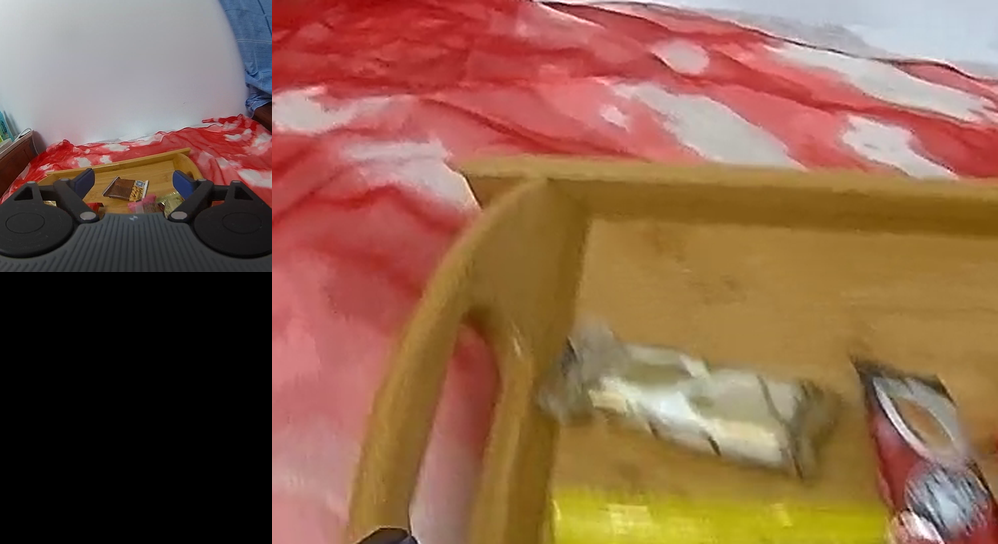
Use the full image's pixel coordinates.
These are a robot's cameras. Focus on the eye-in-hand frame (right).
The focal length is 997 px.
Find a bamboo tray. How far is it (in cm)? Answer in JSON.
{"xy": [947, 207], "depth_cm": 32.7}
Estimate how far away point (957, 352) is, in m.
0.287
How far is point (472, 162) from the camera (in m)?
0.322
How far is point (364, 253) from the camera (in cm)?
31.2
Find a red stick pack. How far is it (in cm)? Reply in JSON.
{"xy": [935, 511], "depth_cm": 21.9}
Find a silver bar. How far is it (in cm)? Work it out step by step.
Location: (694, 406)
Edge pixels: (560, 369), (821, 435)
Size in pixels = √((821 - 560)² + (435 - 369)²) = 269 px
Actual size ≈ 7.0 cm
Depth = focal length × actual size / size in pixels = 997 × 7.0 / 269 = 25.9 cm
